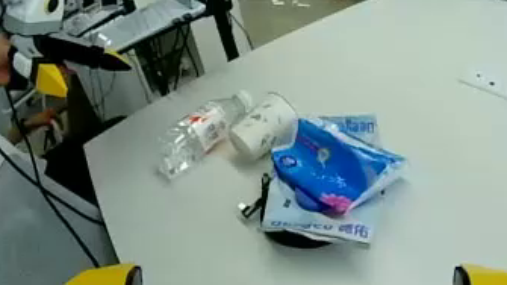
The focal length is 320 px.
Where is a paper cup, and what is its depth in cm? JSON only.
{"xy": [271, 120], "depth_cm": 40.5}
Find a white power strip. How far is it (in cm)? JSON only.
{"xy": [494, 84], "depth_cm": 46.9}
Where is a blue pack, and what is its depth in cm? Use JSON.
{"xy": [332, 170], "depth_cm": 34.2}
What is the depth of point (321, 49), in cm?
68.8
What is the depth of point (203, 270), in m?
0.300
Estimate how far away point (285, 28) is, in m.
3.159
